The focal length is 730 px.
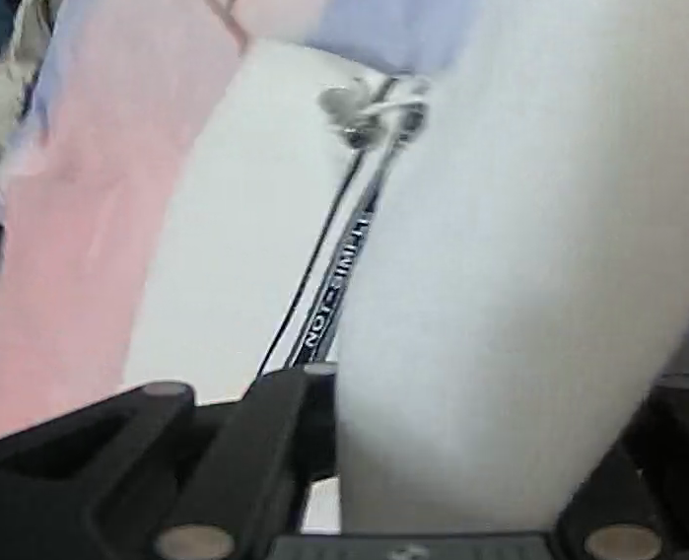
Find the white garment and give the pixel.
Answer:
(558, 180)

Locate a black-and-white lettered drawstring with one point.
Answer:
(341, 259)

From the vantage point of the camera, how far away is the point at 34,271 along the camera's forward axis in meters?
0.443

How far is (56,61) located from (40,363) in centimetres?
19.7

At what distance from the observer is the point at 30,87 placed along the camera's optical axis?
36.74 inches

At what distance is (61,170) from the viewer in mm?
426

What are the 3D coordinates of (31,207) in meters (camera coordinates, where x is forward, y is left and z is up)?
(0.455, 0.208, 0.042)

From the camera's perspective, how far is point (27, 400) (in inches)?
17.56

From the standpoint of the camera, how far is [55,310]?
0.415m

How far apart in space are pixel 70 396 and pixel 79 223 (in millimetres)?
98

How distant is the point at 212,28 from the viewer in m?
0.304

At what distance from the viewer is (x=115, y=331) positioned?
34.9 centimetres

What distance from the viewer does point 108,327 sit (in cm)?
35.6

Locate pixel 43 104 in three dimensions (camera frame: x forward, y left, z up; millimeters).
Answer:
(466, 209, 114)

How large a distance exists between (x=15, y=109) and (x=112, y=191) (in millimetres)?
690
